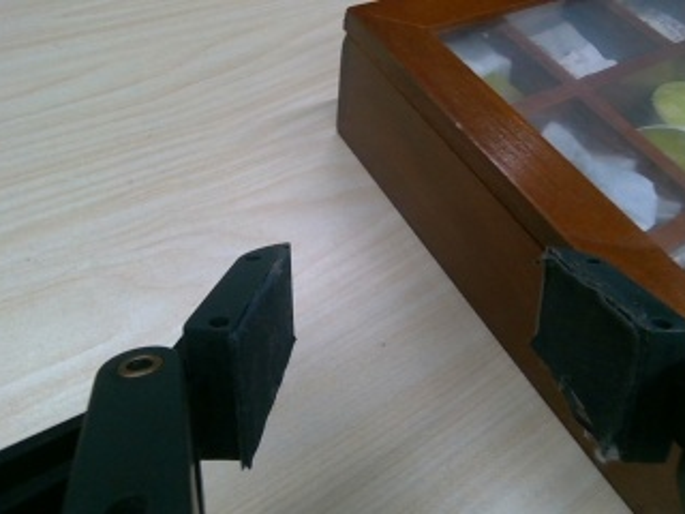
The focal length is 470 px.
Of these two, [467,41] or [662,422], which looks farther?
[467,41]

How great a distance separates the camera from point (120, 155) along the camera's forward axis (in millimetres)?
207

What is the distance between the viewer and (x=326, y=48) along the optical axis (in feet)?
0.845

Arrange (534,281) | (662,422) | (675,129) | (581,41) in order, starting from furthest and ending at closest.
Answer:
(581,41) > (675,129) > (534,281) > (662,422)

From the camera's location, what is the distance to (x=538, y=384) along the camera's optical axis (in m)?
0.156

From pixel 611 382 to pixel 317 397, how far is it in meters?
0.101

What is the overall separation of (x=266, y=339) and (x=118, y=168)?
0.151m

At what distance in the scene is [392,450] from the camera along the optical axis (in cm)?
14.7

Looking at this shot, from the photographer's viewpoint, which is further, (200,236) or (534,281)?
(200,236)

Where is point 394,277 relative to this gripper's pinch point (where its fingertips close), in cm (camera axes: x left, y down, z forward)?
(-0.2, 0.0, 6.8)

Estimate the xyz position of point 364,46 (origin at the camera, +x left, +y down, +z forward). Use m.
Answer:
(-0.009, -0.078, 0.172)

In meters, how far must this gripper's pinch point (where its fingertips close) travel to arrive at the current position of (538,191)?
0.049

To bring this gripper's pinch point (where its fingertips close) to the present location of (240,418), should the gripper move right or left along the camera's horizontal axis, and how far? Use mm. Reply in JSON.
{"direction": "left", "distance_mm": 34}

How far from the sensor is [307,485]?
0.141 metres

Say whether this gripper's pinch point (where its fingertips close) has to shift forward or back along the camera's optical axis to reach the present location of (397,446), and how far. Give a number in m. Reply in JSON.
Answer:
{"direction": "forward", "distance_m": 0.035}

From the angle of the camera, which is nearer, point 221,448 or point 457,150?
point 221,448

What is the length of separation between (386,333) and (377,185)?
70mm

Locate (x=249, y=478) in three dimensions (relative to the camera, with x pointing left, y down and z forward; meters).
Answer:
(0.028, 0.066, 0.141)

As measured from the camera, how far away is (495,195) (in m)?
0.139

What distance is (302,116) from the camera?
0.226 metres

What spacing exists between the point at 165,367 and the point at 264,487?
8.9 centimetres

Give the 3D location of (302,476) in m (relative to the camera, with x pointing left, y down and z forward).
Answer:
(0.012, 0.067, 0.142)

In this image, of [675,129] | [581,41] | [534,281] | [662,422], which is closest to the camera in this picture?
[662,422]

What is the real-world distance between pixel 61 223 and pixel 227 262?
2.60 inches

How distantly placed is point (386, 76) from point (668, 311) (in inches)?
5.03

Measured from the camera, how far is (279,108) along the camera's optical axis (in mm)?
228

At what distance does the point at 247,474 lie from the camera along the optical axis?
142 mm
